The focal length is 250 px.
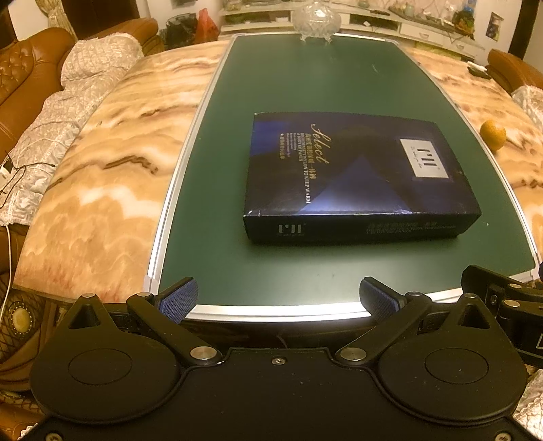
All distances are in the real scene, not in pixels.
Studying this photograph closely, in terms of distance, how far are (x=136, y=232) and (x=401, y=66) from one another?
73.5 centimetres

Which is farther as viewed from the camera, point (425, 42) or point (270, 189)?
point (425, 42)

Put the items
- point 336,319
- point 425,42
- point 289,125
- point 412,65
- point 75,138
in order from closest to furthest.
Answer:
1. point 336,319
2. point 289,125
3. point 75,138
4. point 412,65
5. point 425,42

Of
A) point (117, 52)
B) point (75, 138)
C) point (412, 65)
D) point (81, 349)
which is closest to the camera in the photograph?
point (81, 349)

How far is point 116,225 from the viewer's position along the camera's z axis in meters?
0.32

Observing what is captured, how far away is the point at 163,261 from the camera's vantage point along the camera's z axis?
0.902ft

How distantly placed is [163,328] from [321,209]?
189 millimetres

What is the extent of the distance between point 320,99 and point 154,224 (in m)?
0.36

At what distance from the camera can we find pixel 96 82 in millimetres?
856

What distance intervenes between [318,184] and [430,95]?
0.46 m

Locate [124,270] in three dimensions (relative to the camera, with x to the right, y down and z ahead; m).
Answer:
(-0.198, 0.068, 0.281)

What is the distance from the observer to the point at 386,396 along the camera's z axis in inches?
1.68

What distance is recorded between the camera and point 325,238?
0.869 feet

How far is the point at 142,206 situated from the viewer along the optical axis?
1.097ft

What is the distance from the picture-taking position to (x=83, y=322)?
70mm

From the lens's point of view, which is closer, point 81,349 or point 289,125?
point 81,349

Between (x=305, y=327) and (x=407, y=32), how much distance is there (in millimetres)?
2342

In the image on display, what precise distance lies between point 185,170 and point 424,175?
0.32 metres

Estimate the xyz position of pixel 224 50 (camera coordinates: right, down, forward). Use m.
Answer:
(-0.166, -0.520, 0.648)

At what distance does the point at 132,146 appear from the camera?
0.41 meters

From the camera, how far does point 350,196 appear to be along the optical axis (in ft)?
0.80

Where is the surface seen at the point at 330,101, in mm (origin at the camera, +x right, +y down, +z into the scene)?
(99, -221, 437)

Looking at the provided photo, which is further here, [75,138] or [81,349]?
[75,138]
